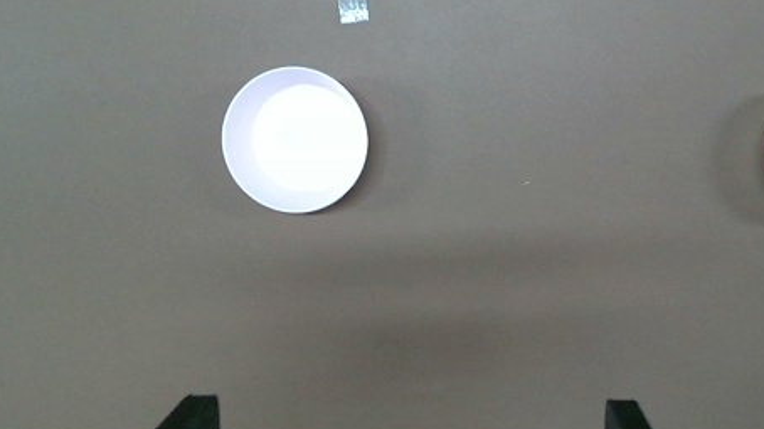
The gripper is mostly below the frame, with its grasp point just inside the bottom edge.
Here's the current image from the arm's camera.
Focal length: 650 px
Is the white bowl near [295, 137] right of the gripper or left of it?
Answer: left
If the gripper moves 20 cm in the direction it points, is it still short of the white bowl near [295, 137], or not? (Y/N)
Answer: Y
